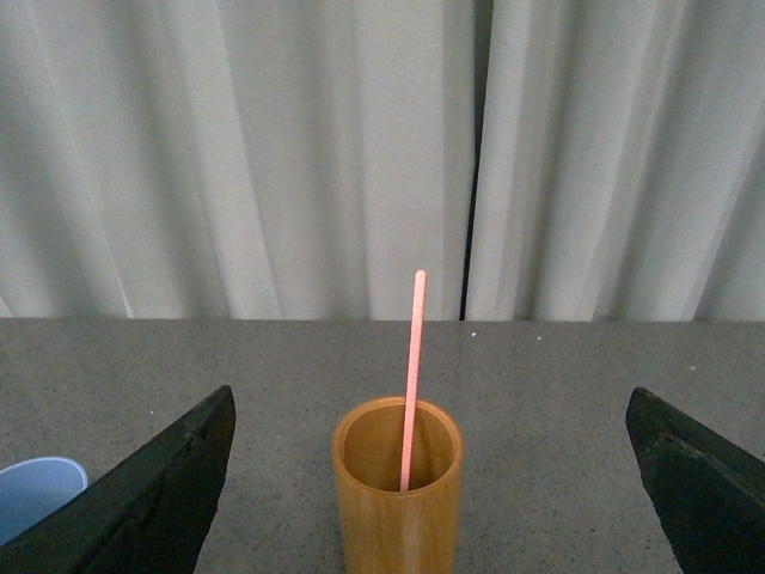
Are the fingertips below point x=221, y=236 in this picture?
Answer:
Yes
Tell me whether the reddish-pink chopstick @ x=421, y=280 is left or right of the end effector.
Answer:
Right
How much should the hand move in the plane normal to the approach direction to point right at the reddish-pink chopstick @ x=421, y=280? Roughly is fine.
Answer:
Right: 1 inch, down: 3 inches
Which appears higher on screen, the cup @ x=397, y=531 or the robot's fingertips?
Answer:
The robot's fingertips
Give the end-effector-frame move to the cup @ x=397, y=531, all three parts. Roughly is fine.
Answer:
Left: 0 inches, down: 7 inches, forward: 4 inches
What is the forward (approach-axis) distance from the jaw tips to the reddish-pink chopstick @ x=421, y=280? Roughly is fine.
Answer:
8 inches
